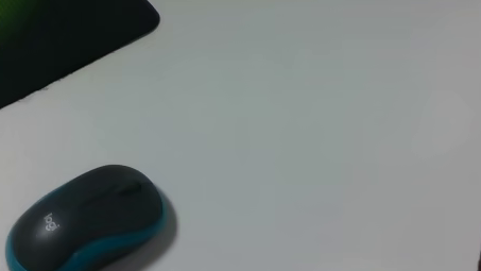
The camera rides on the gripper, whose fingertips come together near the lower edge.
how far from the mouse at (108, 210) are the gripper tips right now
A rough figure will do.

11 in

